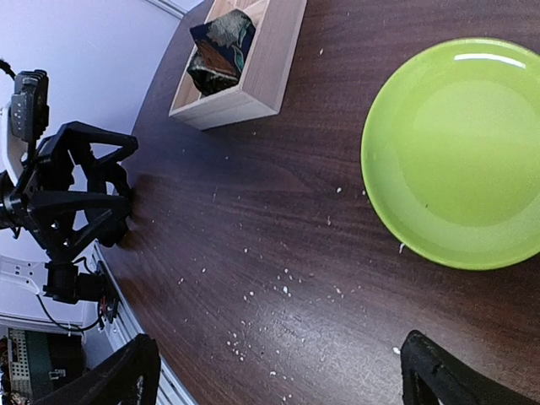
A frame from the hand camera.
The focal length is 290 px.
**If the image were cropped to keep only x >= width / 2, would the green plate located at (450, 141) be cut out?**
no

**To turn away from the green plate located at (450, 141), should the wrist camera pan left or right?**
left

